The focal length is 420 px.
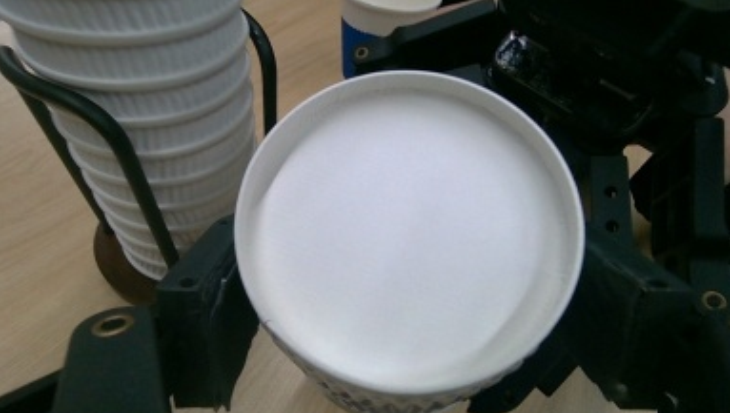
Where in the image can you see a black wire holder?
[122, 157]

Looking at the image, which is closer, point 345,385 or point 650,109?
point 345,385

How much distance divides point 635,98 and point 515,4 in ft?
0.137

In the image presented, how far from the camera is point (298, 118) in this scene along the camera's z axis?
0.077 m

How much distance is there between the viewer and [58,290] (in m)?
0.217

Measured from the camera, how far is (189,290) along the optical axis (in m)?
0.066

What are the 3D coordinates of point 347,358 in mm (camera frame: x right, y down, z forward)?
(-3, 24, 64)

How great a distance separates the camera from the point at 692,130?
0.359 ft

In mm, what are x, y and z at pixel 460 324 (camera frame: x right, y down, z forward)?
(15, 19, 66)

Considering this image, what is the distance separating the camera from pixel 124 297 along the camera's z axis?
0.216 metres

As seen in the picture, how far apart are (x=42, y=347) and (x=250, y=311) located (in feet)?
0.602

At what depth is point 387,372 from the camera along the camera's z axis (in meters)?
0.063

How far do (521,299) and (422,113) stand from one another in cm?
3.7

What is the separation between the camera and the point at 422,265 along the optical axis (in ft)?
0.230

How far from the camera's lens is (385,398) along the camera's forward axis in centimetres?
6.5

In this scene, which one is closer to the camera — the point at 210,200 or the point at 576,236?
the point at 576,236

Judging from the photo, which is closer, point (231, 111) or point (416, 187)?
point (416, 187)

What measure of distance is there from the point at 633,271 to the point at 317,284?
0.054 metres
